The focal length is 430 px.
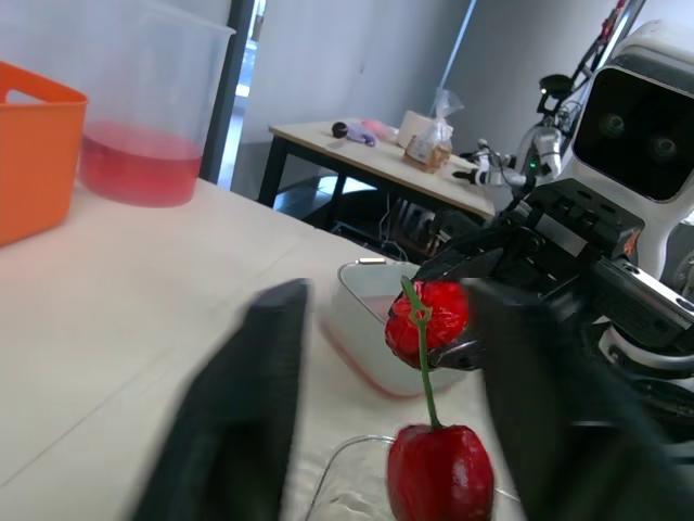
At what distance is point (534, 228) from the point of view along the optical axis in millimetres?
164

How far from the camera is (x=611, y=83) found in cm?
14.1

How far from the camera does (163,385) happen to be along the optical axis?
1.110 feet

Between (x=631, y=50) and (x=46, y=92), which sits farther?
(x=46, y=92)

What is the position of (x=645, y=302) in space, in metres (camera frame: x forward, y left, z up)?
(0.137, -0.093, -0.013)

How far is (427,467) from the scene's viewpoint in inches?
3.64

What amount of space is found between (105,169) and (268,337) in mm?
606

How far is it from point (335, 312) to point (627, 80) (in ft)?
1.10

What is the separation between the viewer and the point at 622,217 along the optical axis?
0.15 metres

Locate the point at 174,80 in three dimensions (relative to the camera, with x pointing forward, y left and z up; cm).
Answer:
(55.1, 22.9, 23.2)

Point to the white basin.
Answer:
[352,337]

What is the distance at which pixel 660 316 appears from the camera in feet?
0.45

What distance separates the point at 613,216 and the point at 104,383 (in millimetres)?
342

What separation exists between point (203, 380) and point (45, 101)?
22.07 inches

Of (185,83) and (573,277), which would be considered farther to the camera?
(185,83)

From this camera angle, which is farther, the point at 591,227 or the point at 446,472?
the point at 591,227

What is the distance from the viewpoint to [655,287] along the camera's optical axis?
5.60 inches

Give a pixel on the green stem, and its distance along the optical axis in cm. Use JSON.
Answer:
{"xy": [421, 348], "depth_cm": 11.6}

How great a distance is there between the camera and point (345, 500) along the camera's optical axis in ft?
0.98
